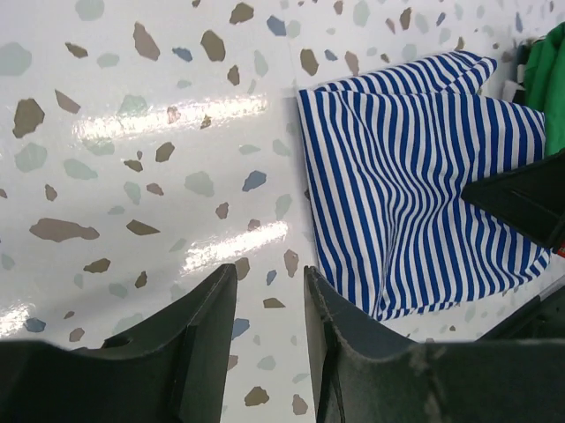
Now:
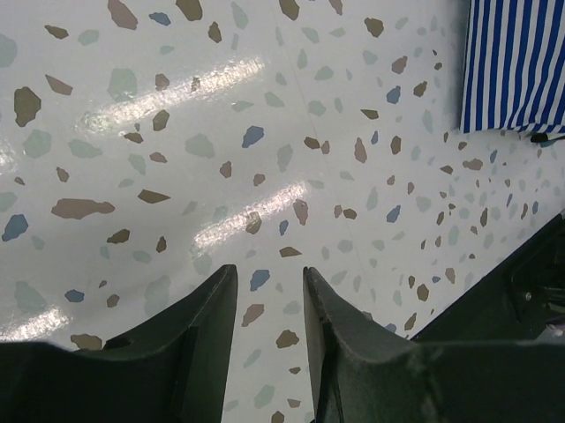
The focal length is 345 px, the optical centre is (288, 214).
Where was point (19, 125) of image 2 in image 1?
[16, 136]
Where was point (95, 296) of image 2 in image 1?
[58, 327]
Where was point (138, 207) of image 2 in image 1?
[124, 237]
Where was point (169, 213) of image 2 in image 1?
[155, 248]
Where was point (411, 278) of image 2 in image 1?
hidden
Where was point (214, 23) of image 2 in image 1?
[235, 66]
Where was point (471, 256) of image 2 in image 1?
[452, 328]
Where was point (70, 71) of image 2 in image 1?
[81, 90]
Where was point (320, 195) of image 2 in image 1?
[313, 248]
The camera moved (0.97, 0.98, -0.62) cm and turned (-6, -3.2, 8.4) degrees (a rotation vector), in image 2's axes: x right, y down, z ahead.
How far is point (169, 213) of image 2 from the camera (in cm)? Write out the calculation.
In image 1: (155, 248)
Lens distortion: small
With the camera's turn undone = (155, 248) rotated by (6, 3.2, -8.4) degrees = (181, 229)
Parallax in y = 229 - 213 = 16 px
Pixels from centre = 229 - 214 = 15 px
Depth = (focal length · move down - pixels from centre · move ahead) / parallax = (345 · 0.98 - 15 · (-0.62)) / 16 = (338.1 - (-9.3)) / 16 = 347.4 / 16 = 21.7 cm
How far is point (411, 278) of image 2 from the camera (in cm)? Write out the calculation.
In image 1: hidden, so can't triangulate
Depth ≈ 32.4 cm
